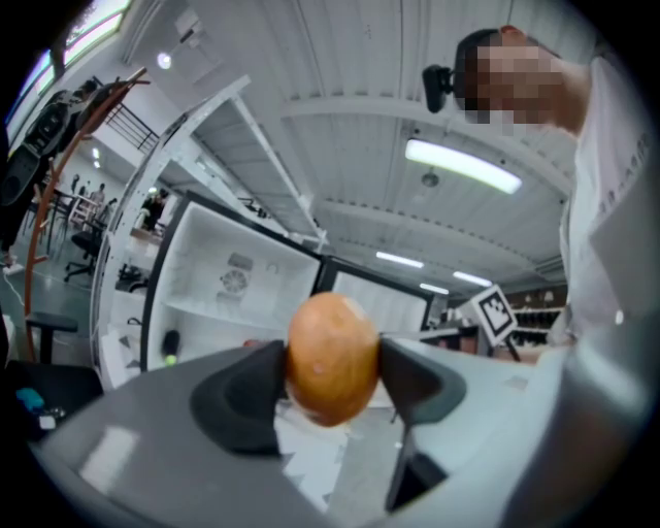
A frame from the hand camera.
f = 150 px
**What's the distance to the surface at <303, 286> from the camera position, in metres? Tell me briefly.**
The surface at <303, 286> sits 0.475 m from the camera.

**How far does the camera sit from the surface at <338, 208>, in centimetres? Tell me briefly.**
The surface at <338, 208> lies at roughly 282.5 cm from the camera.

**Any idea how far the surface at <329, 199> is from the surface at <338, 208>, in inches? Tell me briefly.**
Measured point to point, the surface at <329, 199> and the surface at <338, 208> are 11.2 in apart.

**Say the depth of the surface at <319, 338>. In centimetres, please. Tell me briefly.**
Along the camera's viewing axis, the surface at <319, 338> is 7.9 cm out.

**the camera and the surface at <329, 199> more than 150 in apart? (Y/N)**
N.

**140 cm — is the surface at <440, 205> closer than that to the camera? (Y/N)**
N.

